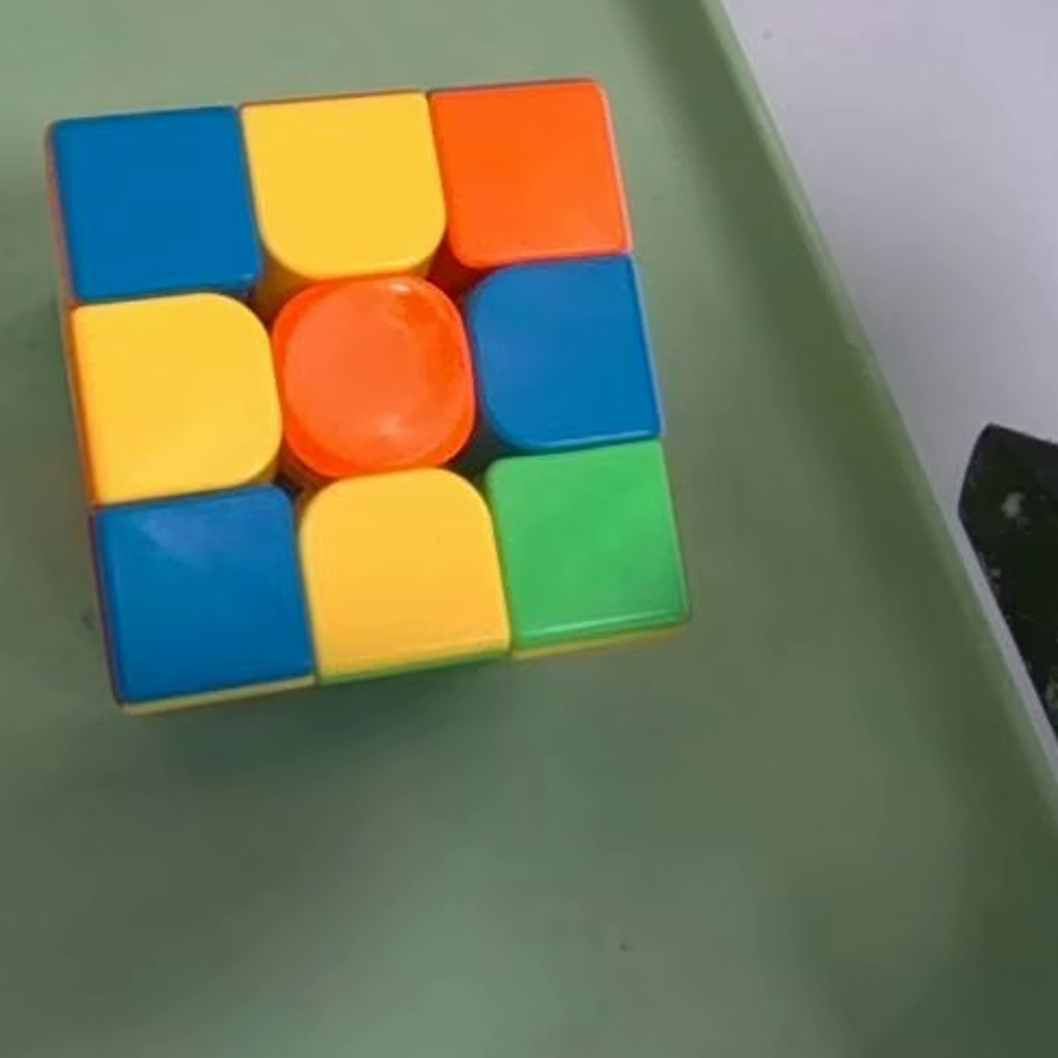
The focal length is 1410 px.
Give the depth of the cube at (366, 392) relative to the camera.
(A) 6.3 centimeters
(B) 13.2 centimeters
Answer: (B) 13.2 centimeters
Before I do anything, I need to know how wide the cube at (366, 392) is.
(A) 2.8 centimeters
(B) 10.9 centimeters
(C) 5.6 centimeters
(D) 1.4 centimeters
Answer: (C) 5.6 centimeters
